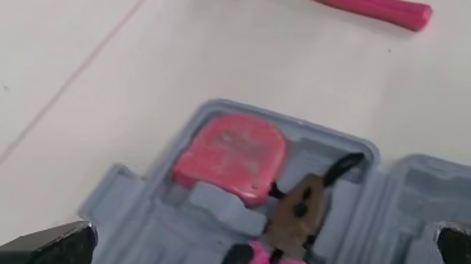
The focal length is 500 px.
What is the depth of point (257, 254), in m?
0.259
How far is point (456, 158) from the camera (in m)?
0.303
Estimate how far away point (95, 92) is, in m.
0.368
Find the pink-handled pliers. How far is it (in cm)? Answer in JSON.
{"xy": [274, 257], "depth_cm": 26.3}
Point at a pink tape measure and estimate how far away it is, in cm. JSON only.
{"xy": [238, 152], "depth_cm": 29.9}
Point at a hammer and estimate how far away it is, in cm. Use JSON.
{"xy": [413, 15], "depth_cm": 37.7}
